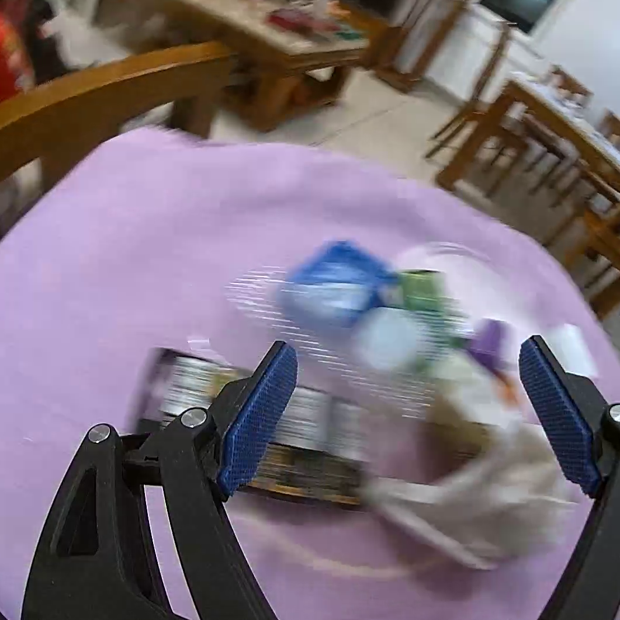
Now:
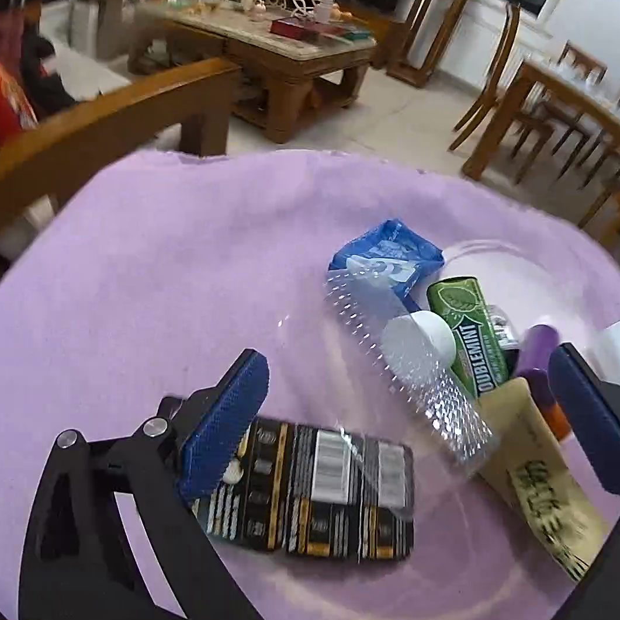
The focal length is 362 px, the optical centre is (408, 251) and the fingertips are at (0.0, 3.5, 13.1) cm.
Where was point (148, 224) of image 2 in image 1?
[146, 200]
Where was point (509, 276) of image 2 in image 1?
[468, 276]
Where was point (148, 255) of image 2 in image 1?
[145, 231]
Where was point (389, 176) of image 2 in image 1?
[370, 178]
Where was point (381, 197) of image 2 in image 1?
[360, 196]
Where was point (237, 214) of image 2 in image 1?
[228, 199]
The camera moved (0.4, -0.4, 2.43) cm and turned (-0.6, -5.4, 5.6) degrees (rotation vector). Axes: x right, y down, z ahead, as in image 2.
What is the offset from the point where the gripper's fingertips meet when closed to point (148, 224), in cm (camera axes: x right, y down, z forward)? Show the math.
Same point in image 1: (146, 200)
Lens distortion: too large to triangulate
Depth ≈ 18.1 cm
Right of the camera ≈ -16.1 cm
Down from the camera ≈ -1.7 cm
Offset = (right, down, depth) - fingertips = (-16.1, -1.7, 18.1) - (0.0, 3.5, 13.1) = (-16.1, -5.2, 5.0) cm
Would closing now pinch that exact spot? no
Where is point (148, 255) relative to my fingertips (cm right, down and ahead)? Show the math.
Same point in image 1: (145, 231)
Lens distortion: too large to triangulate
Depth ≈ 16.8 cm
Right of the camera ≈ -14.8 cm
Down from the camera ≈ 0.2 cm
Offset = (right, down, depth) - fingertips = (-14.8, 0.2, 16.8) - (0.0, 3.5, 13.1) = (-14.8, -3.3, 3.7) cm
Would closing now pinch that exact spot? no
